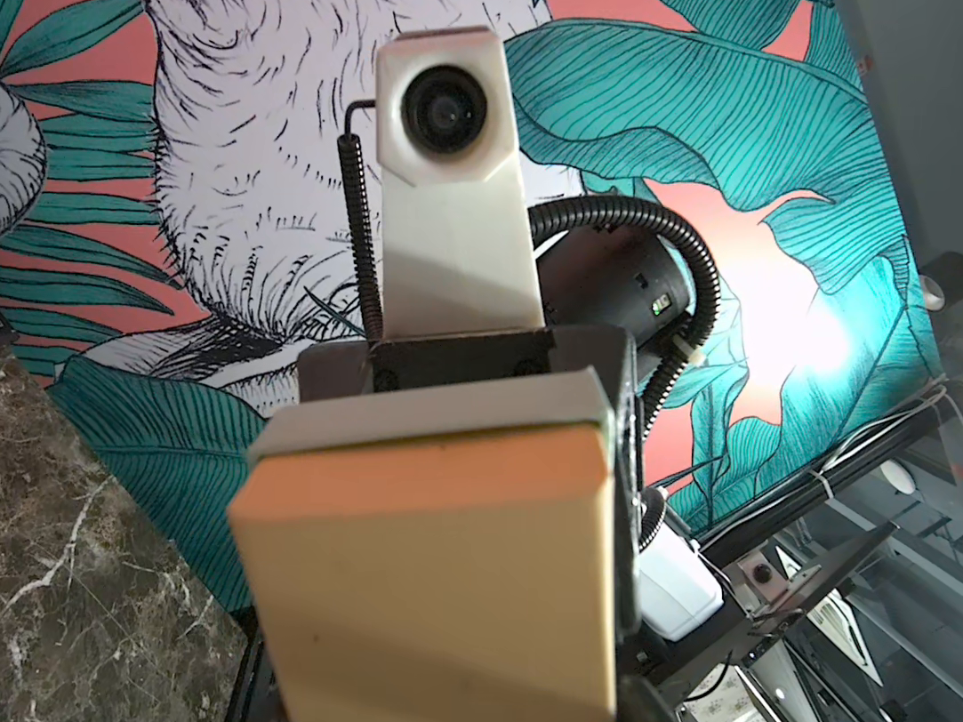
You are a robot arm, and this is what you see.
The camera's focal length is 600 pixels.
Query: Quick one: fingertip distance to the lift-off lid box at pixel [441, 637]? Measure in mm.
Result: 26
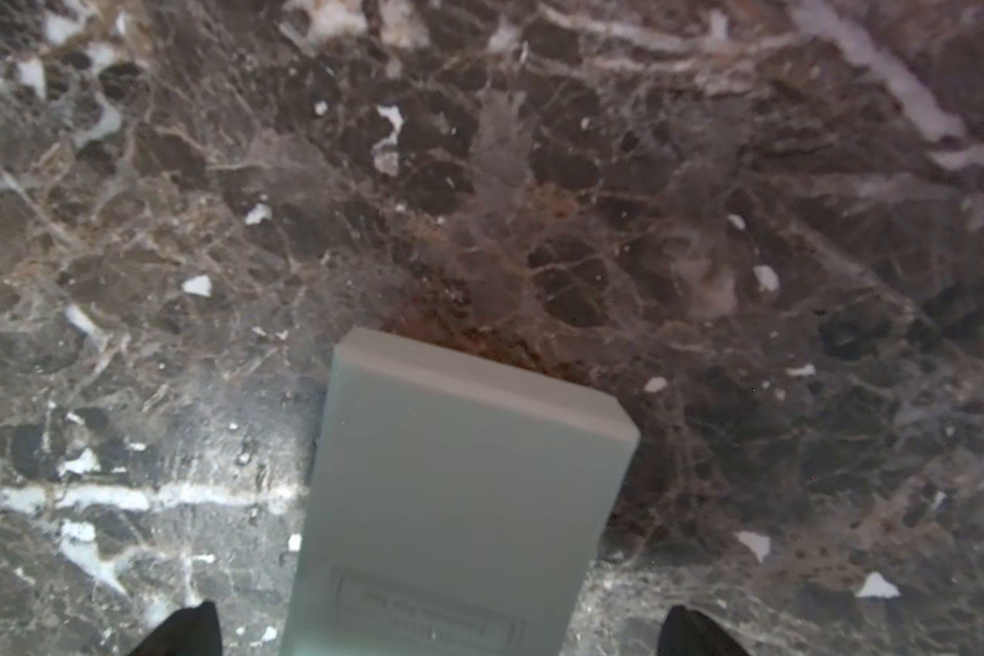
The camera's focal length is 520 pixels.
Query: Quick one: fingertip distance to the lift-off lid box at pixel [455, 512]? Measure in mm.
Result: 22
